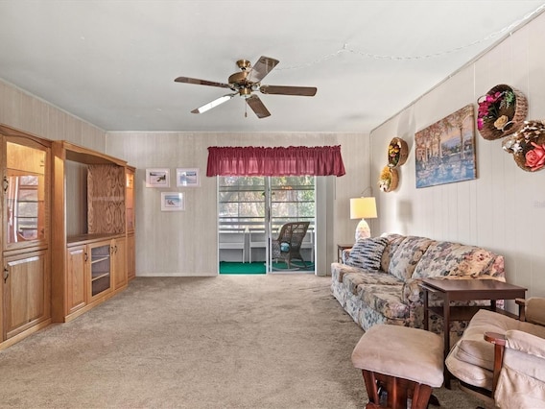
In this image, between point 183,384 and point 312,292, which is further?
point 312,292

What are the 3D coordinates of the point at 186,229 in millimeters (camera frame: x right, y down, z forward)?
(-1546, 457, 6182)

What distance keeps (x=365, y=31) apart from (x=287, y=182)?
410cm

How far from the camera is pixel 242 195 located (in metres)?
7.40

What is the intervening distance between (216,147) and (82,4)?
12.6 ft

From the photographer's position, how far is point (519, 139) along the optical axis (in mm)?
2490

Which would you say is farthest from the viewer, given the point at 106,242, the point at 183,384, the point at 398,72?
the point at 106,242

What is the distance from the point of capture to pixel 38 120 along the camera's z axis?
14.1 feet

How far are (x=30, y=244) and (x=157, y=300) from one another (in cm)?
176

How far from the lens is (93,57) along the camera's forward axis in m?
3.10

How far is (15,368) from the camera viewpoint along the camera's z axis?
8.55 ft

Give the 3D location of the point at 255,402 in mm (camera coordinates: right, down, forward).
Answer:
(-107, 1241, 2170)

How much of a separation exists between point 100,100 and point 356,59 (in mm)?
3169

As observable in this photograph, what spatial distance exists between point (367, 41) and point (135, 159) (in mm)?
4648

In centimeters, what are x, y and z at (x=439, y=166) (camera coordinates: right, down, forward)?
(183, -42, 386)

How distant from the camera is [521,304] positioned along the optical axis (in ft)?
7.56

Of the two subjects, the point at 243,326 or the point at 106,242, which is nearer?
the point at 243,326

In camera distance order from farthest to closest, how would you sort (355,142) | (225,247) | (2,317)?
(225,247), (355,142), (2,317)

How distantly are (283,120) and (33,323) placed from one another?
4143 millimetres

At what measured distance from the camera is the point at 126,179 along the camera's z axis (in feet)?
17.8

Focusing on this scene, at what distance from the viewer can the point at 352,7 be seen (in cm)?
240

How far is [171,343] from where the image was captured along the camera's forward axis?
312cm
